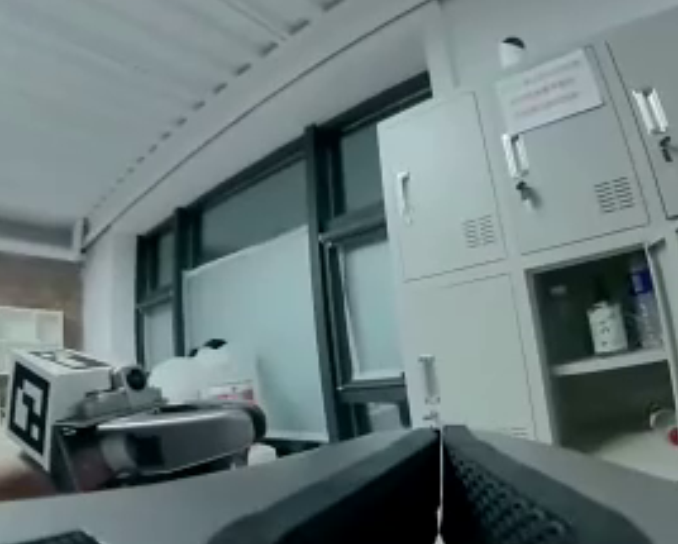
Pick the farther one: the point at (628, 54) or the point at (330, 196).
It's the point at (330, 196).

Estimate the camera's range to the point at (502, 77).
It's about 29.6 inches away.

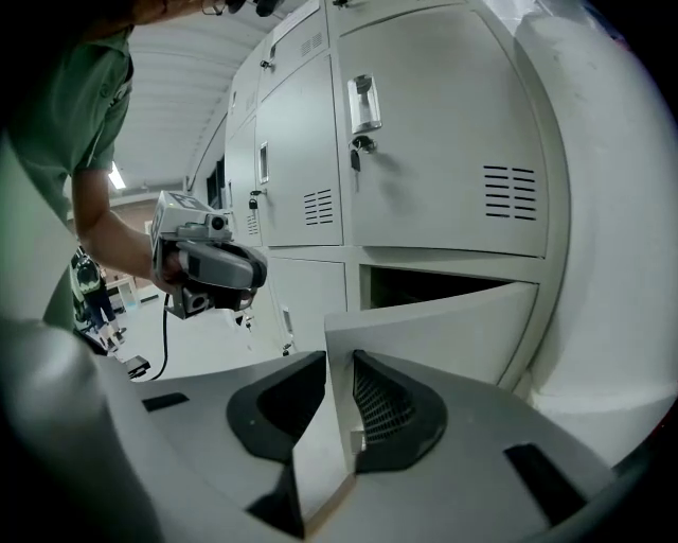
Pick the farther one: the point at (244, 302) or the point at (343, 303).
It's the point at (343, 303).

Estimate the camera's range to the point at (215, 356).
It's about 45.9 inches away.

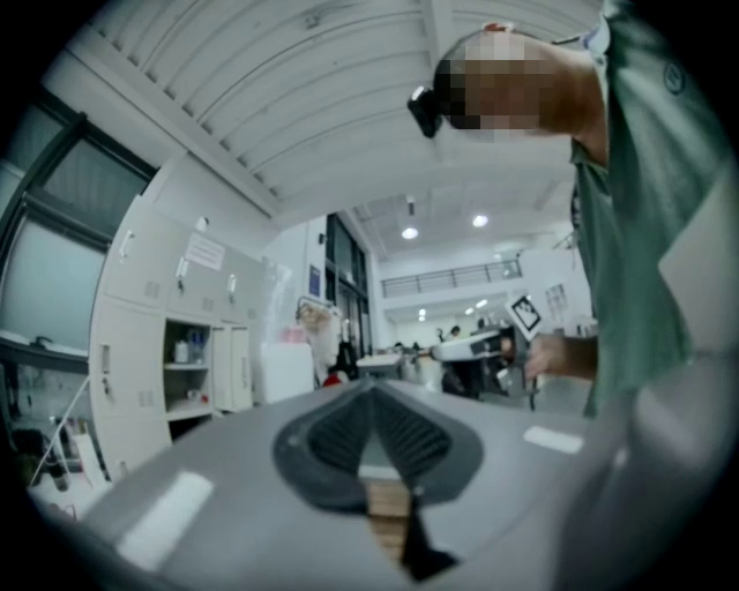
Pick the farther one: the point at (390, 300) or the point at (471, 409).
It's the point at (390, 300).

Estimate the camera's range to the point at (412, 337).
It's about 250.2 inches away.

